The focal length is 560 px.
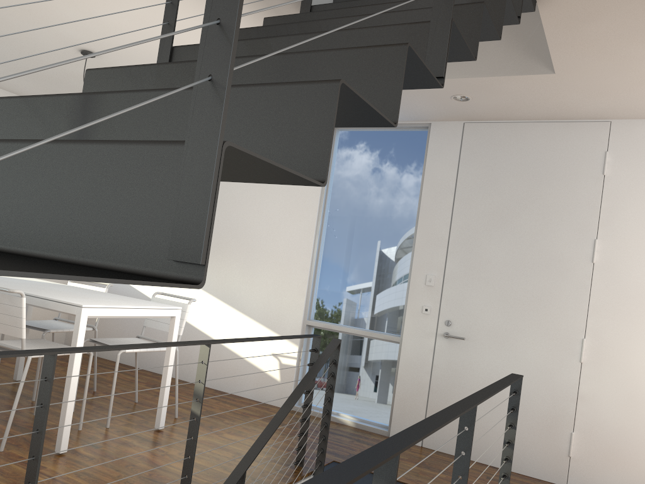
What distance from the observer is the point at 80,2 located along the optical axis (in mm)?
2757

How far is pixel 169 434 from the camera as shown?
127 inches

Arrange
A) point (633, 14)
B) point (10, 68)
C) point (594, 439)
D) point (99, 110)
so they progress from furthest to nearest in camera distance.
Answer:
point (10, 68) > point (594, 439) > point (633, 14) > point (99, 110)

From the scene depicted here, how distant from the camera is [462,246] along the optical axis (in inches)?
146

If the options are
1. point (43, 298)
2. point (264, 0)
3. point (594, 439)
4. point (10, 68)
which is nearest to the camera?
point (264, 0)

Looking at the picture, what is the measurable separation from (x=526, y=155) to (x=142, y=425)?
290 centimetres

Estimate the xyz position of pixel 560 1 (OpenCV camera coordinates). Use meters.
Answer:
(0.91, -0.98, 2.15)

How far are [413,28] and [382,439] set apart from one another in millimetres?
2990

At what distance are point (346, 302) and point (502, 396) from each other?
127 centimetres

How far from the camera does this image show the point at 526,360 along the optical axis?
11.3 ft

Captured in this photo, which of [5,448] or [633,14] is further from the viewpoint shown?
[5,448]

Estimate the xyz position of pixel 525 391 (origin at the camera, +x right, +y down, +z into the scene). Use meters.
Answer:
(1.25, 0.83, 3.43)

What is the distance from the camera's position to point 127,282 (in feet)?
1.73

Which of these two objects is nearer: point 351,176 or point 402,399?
point 402,399

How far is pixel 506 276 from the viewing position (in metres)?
3.55

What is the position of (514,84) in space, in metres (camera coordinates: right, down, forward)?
(1.04, -0.93, 3.03)

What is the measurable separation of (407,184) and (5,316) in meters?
2.63

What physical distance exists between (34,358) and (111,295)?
1.79m

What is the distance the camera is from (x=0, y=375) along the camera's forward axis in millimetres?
4031

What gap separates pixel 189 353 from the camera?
469cm

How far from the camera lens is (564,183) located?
3442mm

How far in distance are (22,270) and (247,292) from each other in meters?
4.04

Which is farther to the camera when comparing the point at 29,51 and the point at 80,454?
the point at 29,51
